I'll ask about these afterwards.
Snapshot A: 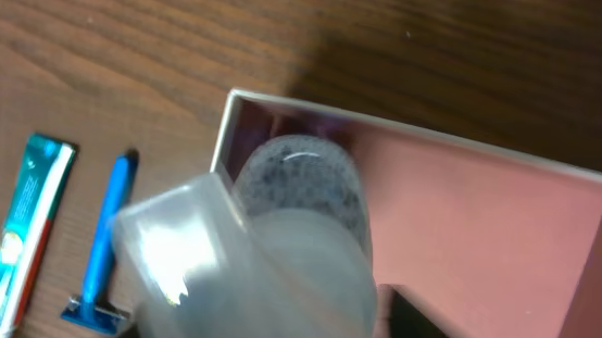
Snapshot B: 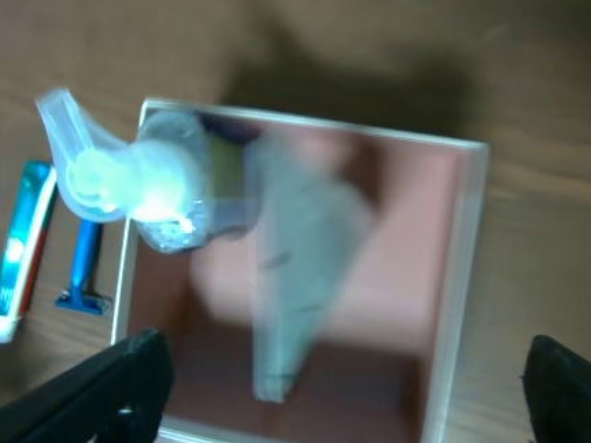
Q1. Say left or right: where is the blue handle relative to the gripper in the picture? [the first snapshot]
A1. left

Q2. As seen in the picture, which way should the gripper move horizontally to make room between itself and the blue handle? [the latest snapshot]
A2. right

